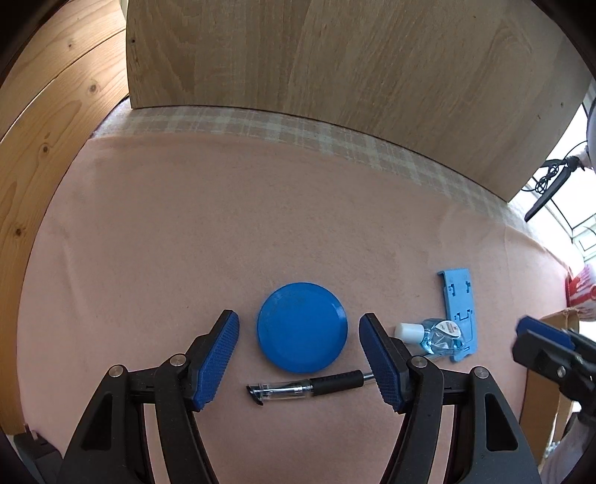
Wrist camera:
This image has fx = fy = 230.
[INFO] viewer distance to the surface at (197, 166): 156 mm
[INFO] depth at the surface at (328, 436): 109 mm
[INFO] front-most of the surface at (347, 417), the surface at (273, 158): The surface at (347, 417)
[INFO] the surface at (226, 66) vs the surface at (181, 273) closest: The surface at (181, 273)
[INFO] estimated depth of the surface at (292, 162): 174 mm
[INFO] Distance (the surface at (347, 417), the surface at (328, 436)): 18 mm
